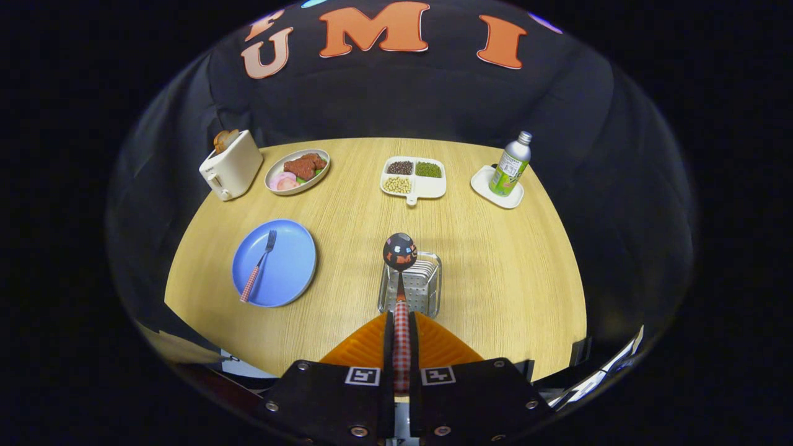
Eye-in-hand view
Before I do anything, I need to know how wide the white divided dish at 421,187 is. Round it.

Approximately 16 cm.

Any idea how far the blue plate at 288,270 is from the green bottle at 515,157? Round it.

It's about 52 cm.

